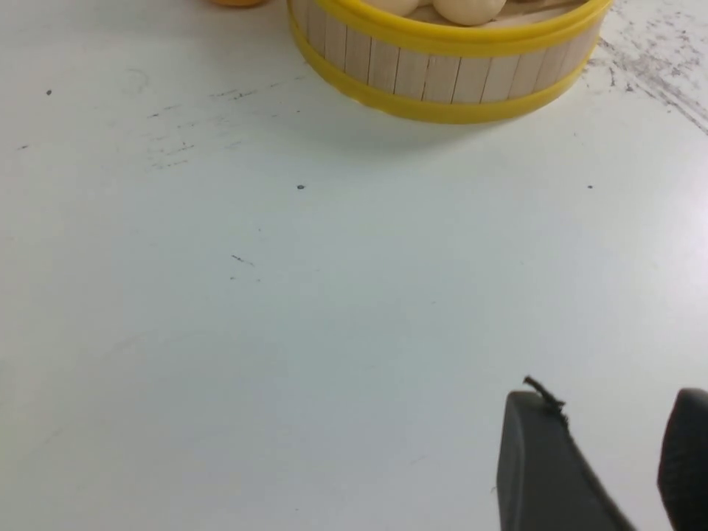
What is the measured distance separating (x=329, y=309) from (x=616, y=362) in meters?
0.151

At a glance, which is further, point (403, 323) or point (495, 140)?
point (495, 140)

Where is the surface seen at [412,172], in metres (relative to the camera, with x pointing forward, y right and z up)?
(0.407, 0.036, 0.057)

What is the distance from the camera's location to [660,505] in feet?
0.999

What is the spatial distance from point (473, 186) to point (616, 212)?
85 mm

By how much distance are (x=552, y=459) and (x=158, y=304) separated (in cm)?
29.2

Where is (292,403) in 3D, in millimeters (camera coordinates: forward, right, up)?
(324, -30, -68)

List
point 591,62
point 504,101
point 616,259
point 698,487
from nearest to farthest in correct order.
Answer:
point 698,487, point 616,259, point 504,101, point 591,62

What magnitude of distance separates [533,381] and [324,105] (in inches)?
8.66

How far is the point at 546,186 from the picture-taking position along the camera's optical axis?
1.329ft

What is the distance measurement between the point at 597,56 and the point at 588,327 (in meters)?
0.219

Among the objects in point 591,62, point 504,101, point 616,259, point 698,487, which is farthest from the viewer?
point 591,62

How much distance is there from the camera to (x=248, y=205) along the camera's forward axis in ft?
1.274

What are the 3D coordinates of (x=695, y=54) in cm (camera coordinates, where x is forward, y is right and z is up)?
(47.7, 24.2, 14.9)

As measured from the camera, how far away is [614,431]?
323 millimetres

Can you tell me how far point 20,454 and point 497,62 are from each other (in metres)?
0.324

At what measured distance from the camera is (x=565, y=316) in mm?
357

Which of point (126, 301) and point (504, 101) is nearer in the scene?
point (126, 301)

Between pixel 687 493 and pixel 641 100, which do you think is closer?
pixel 687 493

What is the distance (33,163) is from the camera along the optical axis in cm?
39.8

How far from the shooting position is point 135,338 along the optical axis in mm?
339

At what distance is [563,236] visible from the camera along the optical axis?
38.6cm

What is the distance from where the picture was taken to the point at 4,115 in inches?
16.44
